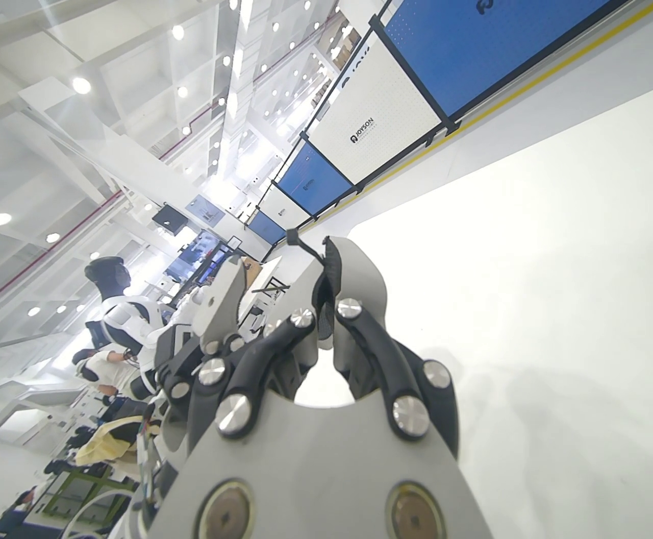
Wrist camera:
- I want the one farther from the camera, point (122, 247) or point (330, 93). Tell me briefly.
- The more distant is point (122, 247).
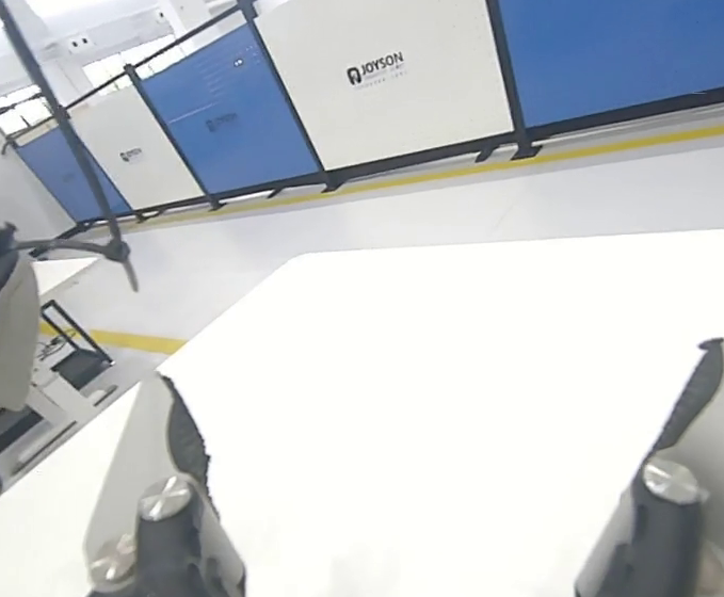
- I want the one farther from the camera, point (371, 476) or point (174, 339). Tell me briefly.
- The more distant is point (174, 339).
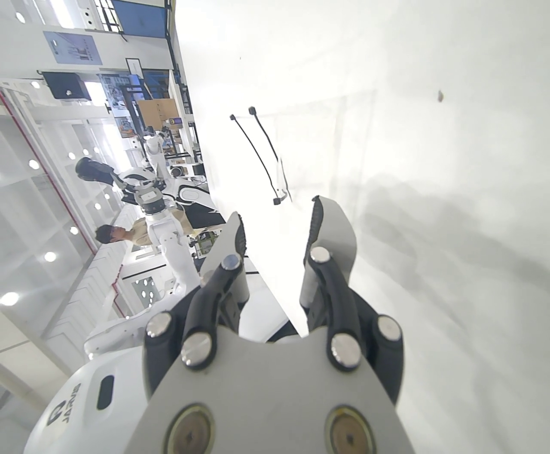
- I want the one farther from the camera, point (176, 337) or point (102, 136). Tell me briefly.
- The more distant is point (102, 136).
